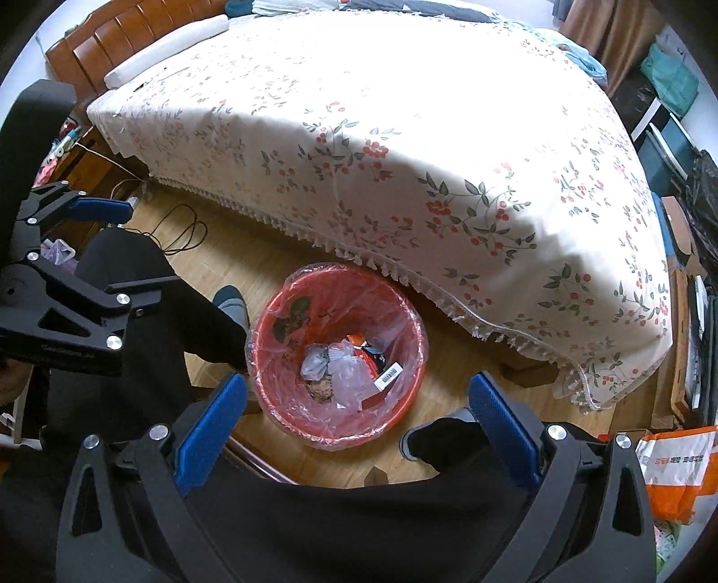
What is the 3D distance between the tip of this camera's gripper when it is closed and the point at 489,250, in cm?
23.4

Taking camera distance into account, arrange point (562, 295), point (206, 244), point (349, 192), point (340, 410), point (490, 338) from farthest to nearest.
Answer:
1. point (206, 244)
2. point (340, 410)
3. point (490, 338)
4. point (349, 192)
5. point (562, 295)

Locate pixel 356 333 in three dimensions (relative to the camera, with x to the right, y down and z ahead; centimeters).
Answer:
(0.2, 8.9, 69.0)

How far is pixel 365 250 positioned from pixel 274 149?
0.702 ft

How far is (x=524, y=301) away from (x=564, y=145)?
0.245 metres

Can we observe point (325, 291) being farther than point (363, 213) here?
Yes

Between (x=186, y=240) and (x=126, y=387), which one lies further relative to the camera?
(x=186, y=240)

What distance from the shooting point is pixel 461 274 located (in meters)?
0.347

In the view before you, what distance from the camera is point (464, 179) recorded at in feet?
0.805

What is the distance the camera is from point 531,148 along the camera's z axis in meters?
0.259

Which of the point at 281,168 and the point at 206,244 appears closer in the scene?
the point at 281,168

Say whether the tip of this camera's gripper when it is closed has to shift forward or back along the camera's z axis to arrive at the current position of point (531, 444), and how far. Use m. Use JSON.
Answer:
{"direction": "back", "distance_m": 0.066}

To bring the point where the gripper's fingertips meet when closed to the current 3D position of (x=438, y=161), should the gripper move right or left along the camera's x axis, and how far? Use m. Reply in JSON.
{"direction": "right", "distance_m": 0.085}

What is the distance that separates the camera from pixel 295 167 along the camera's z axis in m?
0.346

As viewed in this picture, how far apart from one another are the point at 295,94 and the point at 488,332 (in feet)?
1.491

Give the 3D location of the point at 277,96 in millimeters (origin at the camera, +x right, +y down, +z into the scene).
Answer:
(-115, -299, 318)

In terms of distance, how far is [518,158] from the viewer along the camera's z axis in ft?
0.825

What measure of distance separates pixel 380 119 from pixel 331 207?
0.491ft

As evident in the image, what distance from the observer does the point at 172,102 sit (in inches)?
14.54

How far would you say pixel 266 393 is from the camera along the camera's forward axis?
429mm

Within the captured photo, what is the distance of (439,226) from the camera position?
30.1cm

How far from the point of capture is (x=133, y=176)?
3.117 ft

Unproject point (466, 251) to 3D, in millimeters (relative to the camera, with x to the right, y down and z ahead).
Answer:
(133, -56, 307)

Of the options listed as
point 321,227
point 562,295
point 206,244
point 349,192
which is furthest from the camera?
point 206,244

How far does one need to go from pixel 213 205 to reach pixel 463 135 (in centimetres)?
97.7

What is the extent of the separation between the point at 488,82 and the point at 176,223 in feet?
3.688

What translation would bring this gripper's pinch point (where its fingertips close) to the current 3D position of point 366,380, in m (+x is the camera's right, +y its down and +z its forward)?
(0.025, 0.153, 0.490)
